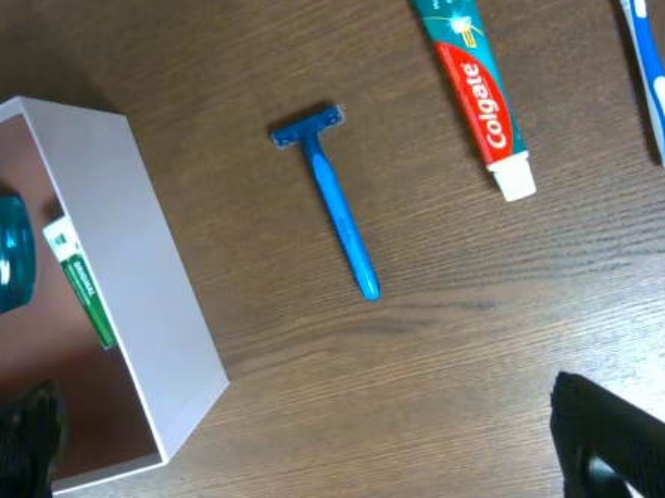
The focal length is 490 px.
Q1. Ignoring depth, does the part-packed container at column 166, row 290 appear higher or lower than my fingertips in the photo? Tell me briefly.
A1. The part-packed container at column 166, row 290 is higher in the photo.

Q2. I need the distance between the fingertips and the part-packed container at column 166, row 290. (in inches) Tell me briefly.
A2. approx 8.1 in

